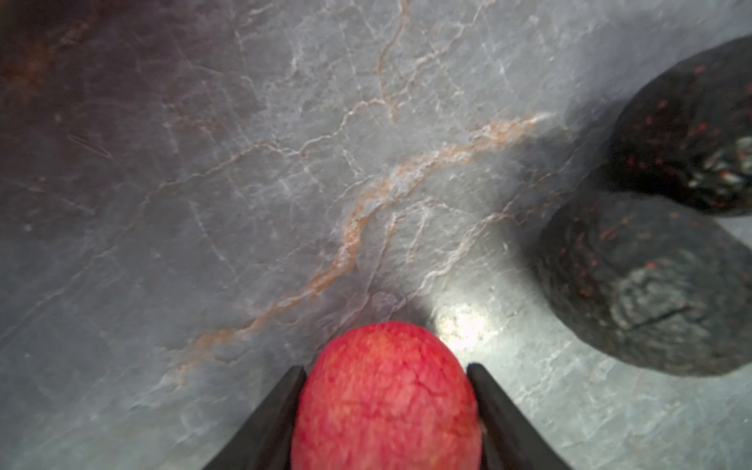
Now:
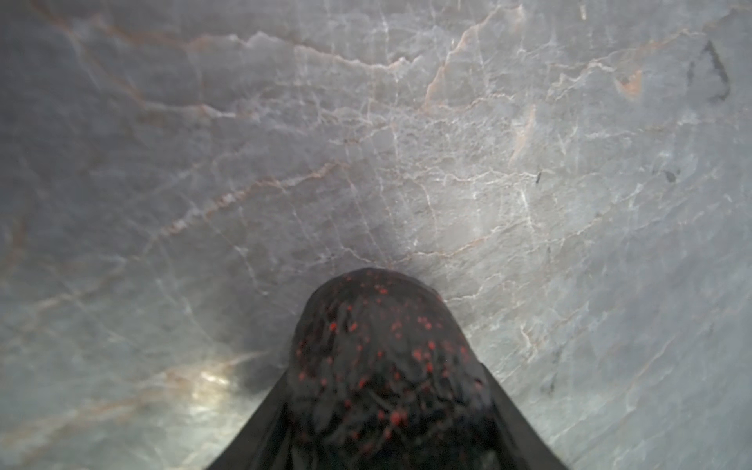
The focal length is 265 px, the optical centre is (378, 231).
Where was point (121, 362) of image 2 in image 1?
[463, 112]
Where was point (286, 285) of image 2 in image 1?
[566, 52]
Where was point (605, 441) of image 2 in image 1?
out of view
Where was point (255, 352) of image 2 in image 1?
[548, 113]
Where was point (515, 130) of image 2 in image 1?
out of view
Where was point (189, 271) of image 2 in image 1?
[502, 37]
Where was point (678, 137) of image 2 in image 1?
out of view
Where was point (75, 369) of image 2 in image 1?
[437, 115]
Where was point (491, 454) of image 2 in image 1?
on the gripper
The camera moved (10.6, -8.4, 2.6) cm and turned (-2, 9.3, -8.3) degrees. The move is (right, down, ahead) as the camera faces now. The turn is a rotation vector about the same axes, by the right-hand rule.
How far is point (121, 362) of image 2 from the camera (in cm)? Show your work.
In image 1: (463, 112)
Lens distortion: small, but non-square pixels can throw off triangulation
Depth by eye ≈ 8.4 cm
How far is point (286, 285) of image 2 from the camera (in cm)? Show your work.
In image 1: (566, 52)
Lens distortion: small, but non-square pixels can throw off triangulation
Depth by eye ≈ 9.8 cm
